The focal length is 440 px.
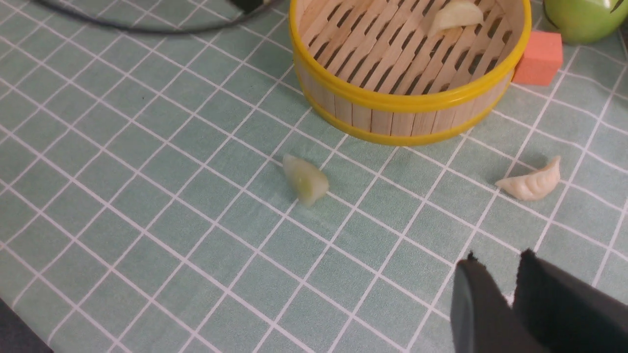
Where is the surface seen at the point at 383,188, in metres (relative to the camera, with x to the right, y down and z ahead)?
(0.054, 0.003, 0.400)

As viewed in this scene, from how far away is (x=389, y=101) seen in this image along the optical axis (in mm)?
367

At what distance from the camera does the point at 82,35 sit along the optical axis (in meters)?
0.518

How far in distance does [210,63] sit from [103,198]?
0.179 meters

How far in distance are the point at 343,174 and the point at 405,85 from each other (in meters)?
0.101

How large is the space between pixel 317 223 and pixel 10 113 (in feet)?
1.161

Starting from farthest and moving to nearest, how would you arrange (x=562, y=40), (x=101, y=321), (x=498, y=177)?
1. (x=562, y=40)
2. (x=498, y=177)
3. (x=101, y=321)

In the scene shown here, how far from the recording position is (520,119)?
1.386 ft

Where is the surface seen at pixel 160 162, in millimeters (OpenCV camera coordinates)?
(-157, -21, 430)

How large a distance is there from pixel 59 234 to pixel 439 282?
1.103 ft

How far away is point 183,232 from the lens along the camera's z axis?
1.295 ft

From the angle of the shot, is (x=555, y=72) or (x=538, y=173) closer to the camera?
(x=538, y=173)

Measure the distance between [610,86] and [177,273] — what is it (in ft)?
1.442

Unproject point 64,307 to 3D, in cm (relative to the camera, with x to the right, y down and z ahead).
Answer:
(-21.6, 10.2, 37.3)

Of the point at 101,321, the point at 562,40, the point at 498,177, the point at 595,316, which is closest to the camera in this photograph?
the point at 595,316

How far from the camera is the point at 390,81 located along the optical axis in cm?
41.9

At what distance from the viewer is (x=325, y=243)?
380 millimetres

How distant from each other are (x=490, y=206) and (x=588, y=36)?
0.663 feet

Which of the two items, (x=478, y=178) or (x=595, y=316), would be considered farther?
(x=478, y=178)

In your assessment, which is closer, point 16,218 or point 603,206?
point 603,206

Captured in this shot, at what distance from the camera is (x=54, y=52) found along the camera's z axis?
0.509 meters

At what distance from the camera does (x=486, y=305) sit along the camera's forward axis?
0.291ft

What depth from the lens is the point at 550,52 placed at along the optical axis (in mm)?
412
